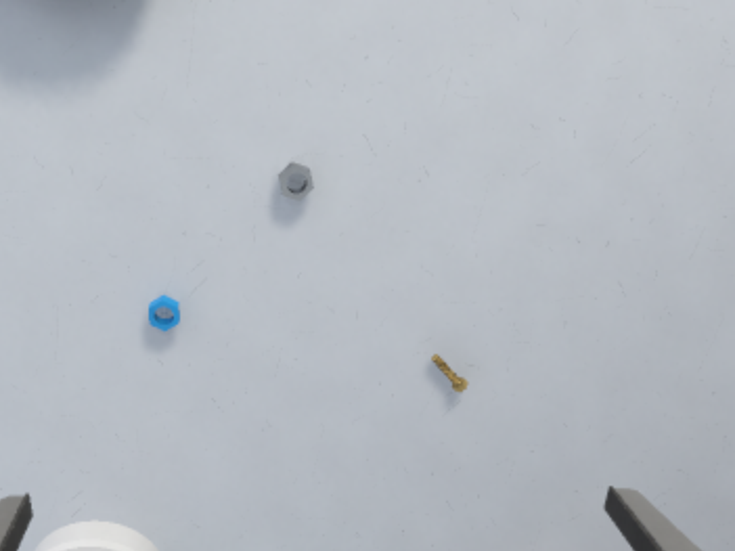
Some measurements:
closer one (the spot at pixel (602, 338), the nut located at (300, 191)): The nut located at (300, 191)
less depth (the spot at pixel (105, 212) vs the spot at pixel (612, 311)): The spot at pixel (105, 212)
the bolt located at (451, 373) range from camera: 41.3 cm
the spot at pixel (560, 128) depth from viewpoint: 38.1 cm
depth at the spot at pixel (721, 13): 37.6 cm
